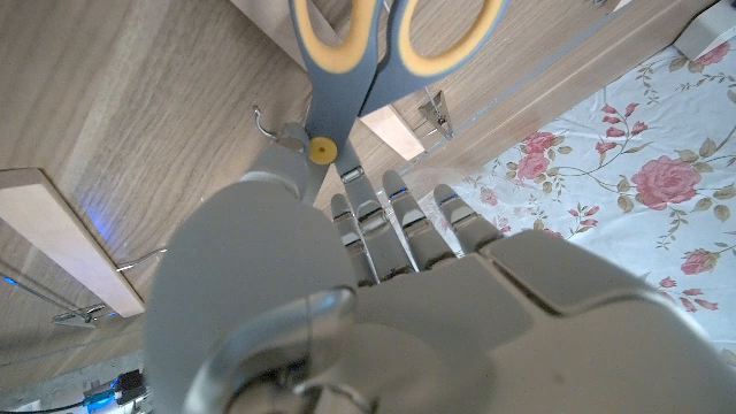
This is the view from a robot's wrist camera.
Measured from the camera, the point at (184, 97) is 17.0 cm away.
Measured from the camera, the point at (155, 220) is 26.3 cm away.
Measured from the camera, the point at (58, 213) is 18.9 cm away.
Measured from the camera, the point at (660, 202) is 45.7 cm away.
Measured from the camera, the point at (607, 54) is 38.6 cm away.
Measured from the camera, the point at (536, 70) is 33.8 cm away.
